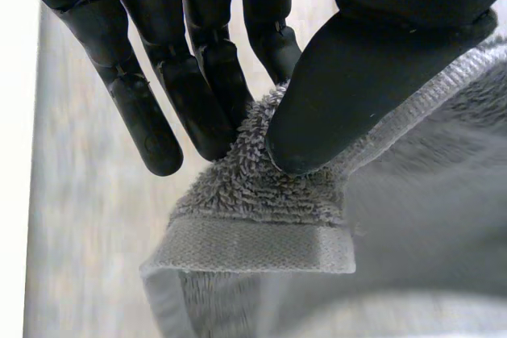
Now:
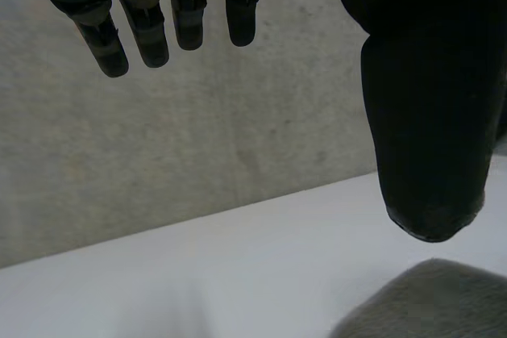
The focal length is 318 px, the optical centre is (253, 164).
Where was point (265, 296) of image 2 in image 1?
out of view
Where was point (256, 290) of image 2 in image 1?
out of view
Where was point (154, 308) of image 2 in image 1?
out of view
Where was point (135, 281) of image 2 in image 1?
out of view
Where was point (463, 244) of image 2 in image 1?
out of view
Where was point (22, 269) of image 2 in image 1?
out of view
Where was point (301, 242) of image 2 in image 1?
out of view
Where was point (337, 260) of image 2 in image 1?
out of view
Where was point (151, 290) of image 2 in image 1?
out of view
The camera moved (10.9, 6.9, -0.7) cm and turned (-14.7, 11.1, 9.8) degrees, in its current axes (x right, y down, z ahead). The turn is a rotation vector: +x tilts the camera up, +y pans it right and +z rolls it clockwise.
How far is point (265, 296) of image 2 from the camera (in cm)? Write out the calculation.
Same point in image 1: out of view, so can't triangulate
Depth ~ 38.0 cm
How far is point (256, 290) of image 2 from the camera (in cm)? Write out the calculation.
Same point in image 1: out of view, so can't triangulate
Depth ~ 39.4 cm
